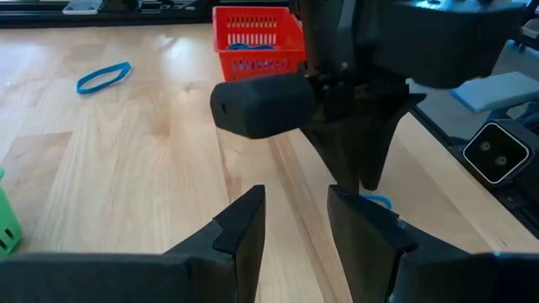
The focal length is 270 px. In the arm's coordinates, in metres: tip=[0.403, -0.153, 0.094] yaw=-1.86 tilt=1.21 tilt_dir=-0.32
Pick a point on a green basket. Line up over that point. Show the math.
Green basket: at (15, 236)
Spot straight below the gripper: (277, 298)
Gap right in the picture ~ -0.176 m
Gap up in the picture ~ 0.030 m
Picture right, in the arm's axes = (cos(yaw), sin(yaw)) = (cos(-1.86), sin(-1.86)) = (-0.285, -0.958)
Picture up, in the arm's axes = (-sin(yaw), cos(yaw)) = (0.958, -0.285)
Move = gap right * picture right + gap up * picture up = -0.176 * (-0.285, -0.958) + 0.030 * (0.958, -0.285) = (0.079, 0.160) m
Target = tip + move = (0.403, -0.153) + (0.079, 0.160) = (0.482, 0.007) m
Length of the move = sqrt(0.079**2 + 0.160**2) = 0.178 m
Lined up before the move (within 0.02 m)? 0.178 >= 0.02, so no
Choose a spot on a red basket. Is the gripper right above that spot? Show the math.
Red basket: at (249, 25)
Spot straight below the gripper: (277, 298)
Gap right in the picture ~ -0.043 m
Gap up in the picture ~ 0.369 m
Picture right, in the arm's axes = (cos(yaw), sin(yaw)) = (cos(-1.86), sin(-1.86)) = (-0.285, -0.958)
Picture up, in the arm's axes = (-sin(yaw), cos(yaw)) = (0.958, -0.285)
Move = gap right * picture right + gap up * picture up = -0.043 * (-0.285, -0.958) + 0.369 * (0.958, -0.285) = (0.366, -0.064) m
Target = tip + move = (0.403, -0.153) + (0.366, -0.064) = (0.769, -0.217) m
Length of the move = sqrt(0.366**2 + (-0.064)**2) = 0.372 m
Lined up (within 0.02 m)? 0.372 >= 0.02, so no
